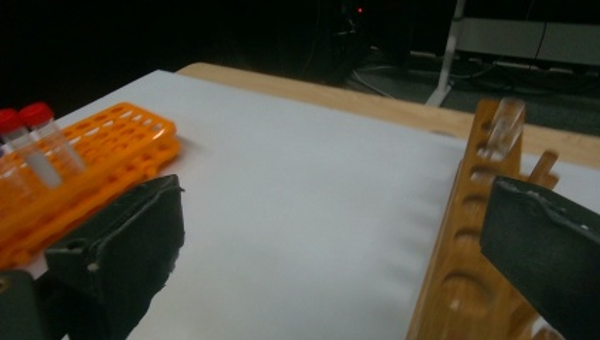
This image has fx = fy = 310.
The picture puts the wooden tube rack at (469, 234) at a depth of 7 inches.
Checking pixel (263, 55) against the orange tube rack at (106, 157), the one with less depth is the orange tube rack at (106, 157).
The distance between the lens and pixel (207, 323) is 9 inches.
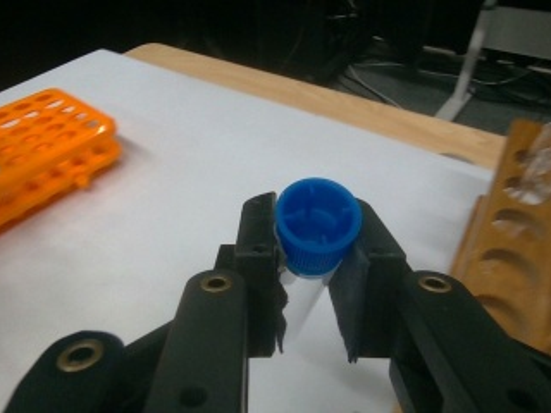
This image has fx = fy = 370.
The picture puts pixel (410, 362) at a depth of 3 inches.
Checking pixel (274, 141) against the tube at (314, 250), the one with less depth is the tube at (314, 250).
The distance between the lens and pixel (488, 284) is 6 inches.
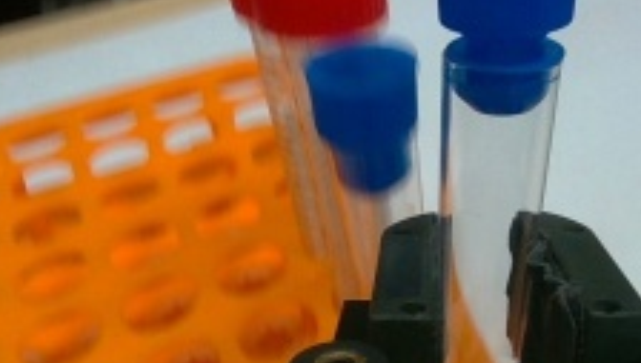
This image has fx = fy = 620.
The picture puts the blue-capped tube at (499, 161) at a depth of 3 inches.
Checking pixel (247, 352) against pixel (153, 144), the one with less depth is pixel (247, 352).
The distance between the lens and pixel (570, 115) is 11 inches.
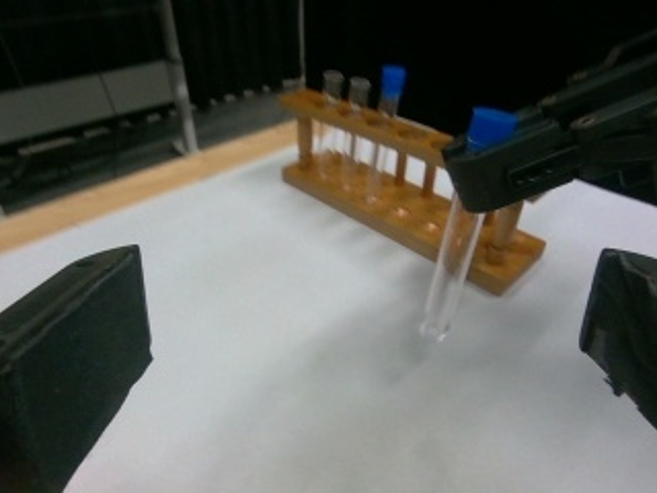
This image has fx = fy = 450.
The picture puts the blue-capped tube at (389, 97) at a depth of 13 inches.
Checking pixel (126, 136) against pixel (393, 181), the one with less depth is pixel (393, 181).
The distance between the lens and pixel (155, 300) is 12 inches.
